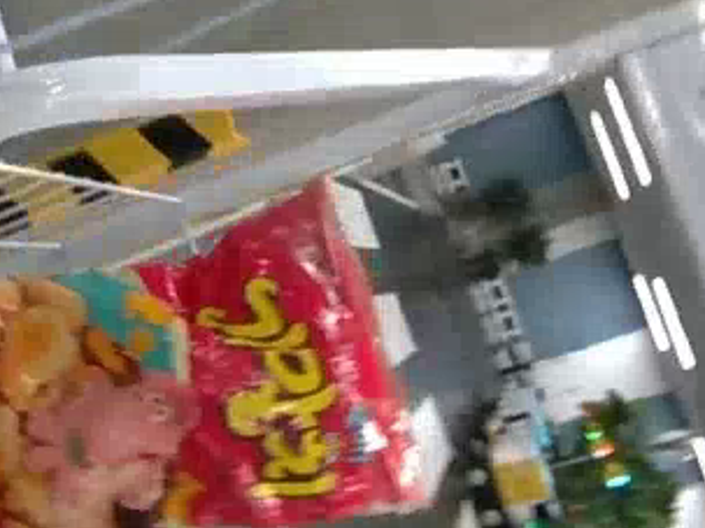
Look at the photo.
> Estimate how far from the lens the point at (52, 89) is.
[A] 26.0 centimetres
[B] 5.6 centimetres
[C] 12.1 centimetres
[A]
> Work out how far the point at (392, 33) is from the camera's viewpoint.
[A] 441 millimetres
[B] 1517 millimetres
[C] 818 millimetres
[B]
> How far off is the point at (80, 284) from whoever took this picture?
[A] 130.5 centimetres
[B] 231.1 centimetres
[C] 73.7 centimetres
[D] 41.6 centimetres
[D]
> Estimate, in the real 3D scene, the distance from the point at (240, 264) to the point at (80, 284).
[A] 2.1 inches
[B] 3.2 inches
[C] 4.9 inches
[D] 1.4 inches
[B]
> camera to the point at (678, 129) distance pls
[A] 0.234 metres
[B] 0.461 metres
[B]
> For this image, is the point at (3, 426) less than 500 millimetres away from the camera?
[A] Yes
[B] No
[A]
